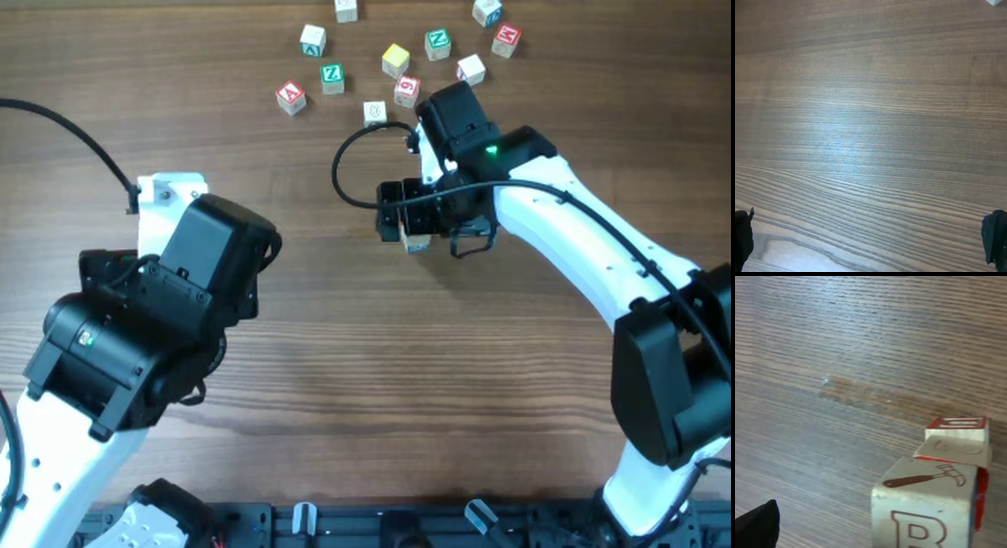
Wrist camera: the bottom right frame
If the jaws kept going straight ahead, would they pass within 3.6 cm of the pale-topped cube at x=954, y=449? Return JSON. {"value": true}
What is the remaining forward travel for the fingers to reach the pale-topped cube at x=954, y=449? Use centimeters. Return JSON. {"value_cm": 2.8}
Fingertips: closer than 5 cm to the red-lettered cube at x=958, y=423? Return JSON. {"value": false}
